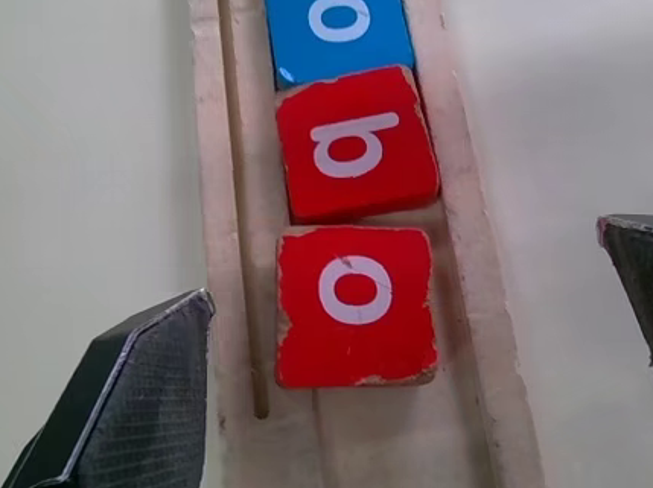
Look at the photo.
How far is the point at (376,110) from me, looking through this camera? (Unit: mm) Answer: 126 mm
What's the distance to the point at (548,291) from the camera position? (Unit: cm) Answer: 12.7 cm
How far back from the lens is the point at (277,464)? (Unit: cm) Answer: 10.9 cm
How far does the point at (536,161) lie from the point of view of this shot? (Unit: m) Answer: 0.135 m
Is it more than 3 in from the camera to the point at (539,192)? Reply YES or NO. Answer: YES
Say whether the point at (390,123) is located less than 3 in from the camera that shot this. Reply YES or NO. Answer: NO
